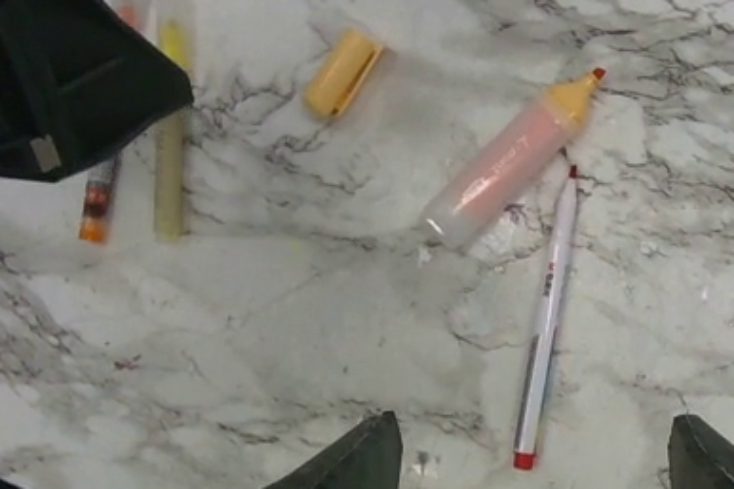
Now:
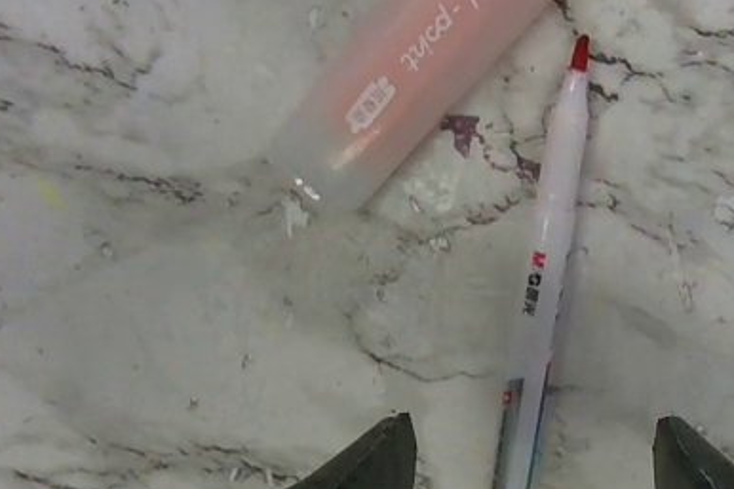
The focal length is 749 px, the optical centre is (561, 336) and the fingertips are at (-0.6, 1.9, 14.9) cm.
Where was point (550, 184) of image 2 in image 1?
[558, 230]
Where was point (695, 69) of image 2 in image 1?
[626, 181]
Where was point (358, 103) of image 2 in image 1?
[469, 188]
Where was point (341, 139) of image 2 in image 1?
[458, 202]
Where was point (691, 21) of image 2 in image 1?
[624, 160]
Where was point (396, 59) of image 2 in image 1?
[488, 169]
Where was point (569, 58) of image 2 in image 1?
[567, 177]
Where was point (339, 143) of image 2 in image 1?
[457, 203]
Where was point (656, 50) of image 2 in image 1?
[608, 173]
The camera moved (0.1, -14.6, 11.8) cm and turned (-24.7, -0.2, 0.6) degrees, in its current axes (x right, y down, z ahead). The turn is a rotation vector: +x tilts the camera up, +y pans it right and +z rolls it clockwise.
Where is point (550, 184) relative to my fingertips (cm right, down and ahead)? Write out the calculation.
Match in image 1: (558, 230)
Lens distortion: small
Corrected for the turn = (558, 230) rotated by (24.7, 0.2, -0.6) degrees = (557, -146)
Disparity in y = -146 - 184 = -330 px
Pixels from centre = -146 - 336 = -482 px
Depth = (focal length * move down - pixels from centre * move ahead) / disparity = (749 * (-14.6) - (-482) * 11.8) / (-330) = (-10935.4 - (-5687.6)) / (-330) = -5247.8 / (-330) = 15.9 cm
Right of the camera = (x - centre x) * depth / focal length = (550 - 561) * 15.9 / 749 = -0.2 cm
Down from the camera = (y - centre y) * depth / focal length = (184 - 336) * 15.9 / 749 = -3.2 cm
From the fingertips = (right, down, depth) - fingertips = (-0.2, -3.2, 15.9) - (-0.6, 1.9, 14.9) = (0.4, -5.1, 1.0) cm
Between the fingers? no
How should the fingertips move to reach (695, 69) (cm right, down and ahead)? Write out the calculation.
Match in image 1: (626, 181)
Lens distortion: small
Corrected for the turn = (626, 181) rotated by (24.7, 0.2, -0.6) degrees = (639, -217)
Disparity in y = -217 - 69 = -286 px
Pixels from centre = -217 - 336 = -553 px
Depth = (focal length * move down - pixels from centre * move ahead) / disparity = (749 * (-14.6) - (-553) * 11.8) / (-286) = (-10935.4 - (-6525.4)) / (-286) = -4410 / (-286) = 15.4 cm
Right of the camera = (x - centre x) * depth / focal length = (695 - 561) * 15.4 / 749 = 2.8 cm
Down from the camera = (y - centre y) * depth / focal length = (69 - 336) * 15.4 / 749 = -5.5 cm
From the fingertips = (right, down, depth) - fingertips = (2.8, -5.5, 15.4) - (-0.6, 1.9, 14.9) = (3.4, -7.4, 0.5) cm
Between the fingers? no
